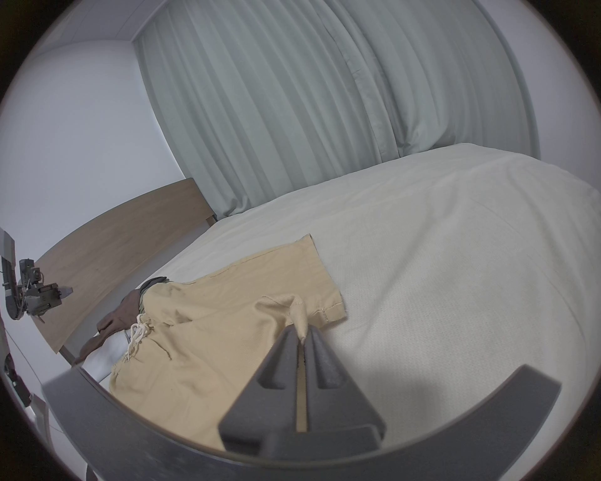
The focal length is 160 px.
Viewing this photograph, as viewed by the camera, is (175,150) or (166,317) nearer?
(166,317)

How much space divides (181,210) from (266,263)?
45.47 inches

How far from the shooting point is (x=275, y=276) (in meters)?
0.244

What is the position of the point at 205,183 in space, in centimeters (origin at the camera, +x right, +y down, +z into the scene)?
(-76.6, -47.0, 116.5)

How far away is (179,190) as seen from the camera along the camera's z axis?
1.067 metres

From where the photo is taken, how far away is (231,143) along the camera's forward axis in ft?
3.323

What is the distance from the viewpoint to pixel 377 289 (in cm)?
16.3

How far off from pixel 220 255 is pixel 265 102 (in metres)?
0.975

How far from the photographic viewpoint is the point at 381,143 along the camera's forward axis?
809 mm

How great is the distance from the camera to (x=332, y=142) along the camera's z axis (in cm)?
89.8

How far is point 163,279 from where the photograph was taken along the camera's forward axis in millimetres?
458

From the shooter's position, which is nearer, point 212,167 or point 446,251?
point 446,251

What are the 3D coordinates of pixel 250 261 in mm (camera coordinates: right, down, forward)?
(-109, 45, 351)

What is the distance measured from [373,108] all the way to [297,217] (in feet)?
2.638

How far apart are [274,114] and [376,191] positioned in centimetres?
85.6

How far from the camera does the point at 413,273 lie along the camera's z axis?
0.156 metres

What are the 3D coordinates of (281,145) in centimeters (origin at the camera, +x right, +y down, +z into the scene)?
(-12.1, -63.2, 96.8)

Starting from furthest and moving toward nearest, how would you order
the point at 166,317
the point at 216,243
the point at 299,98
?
the point at 299,98 → the point at 216,243 → the point at 166,317

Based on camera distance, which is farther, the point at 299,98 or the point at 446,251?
the point at 299,98

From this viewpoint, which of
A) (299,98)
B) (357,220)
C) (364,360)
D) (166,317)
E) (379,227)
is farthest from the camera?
(299,98)

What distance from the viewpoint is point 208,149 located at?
104.5cm

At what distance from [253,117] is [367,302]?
1.206 metres

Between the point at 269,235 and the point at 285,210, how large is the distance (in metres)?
0.235
